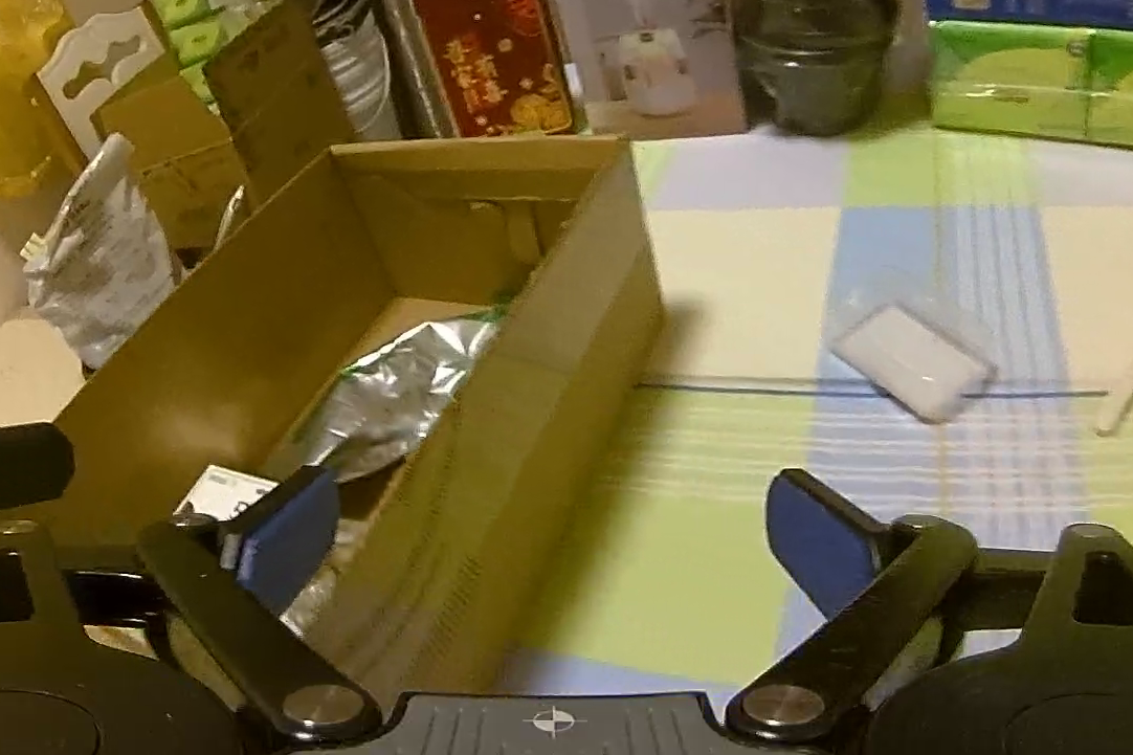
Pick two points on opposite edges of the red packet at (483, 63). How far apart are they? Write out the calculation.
Real span ≈ 10.1 cm
Edges: (440, 75), (555, 45)
Apparent span = √((555 - 440)² + (75 - 45)²) = 119 px
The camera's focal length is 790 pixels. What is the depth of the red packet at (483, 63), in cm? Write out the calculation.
Distance = focal length × real span / apparent span = 790 × 10.1 / 119 = 67.1 cm
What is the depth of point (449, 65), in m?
0.64
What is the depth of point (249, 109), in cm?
116.8
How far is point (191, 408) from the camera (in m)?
0.40
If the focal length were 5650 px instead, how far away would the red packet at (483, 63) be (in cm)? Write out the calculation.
Distance = focal length × real span / apparent span = 5650 × 10.1 / 119 = 479.5 cm
